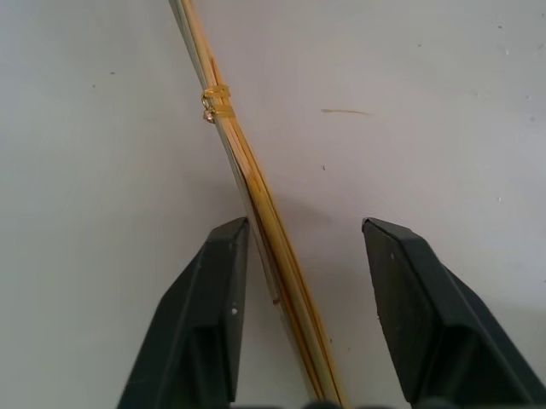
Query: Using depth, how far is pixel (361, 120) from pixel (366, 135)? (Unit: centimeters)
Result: 0.6 centimeters.
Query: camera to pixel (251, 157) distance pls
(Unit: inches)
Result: 4.0 inches.
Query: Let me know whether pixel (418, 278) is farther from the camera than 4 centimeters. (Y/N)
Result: Y.
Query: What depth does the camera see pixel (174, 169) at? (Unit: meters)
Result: 0.108 meters.
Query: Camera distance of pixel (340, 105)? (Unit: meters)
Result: 0.123 meters.
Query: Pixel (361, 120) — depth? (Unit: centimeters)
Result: 12.4 centimeters.
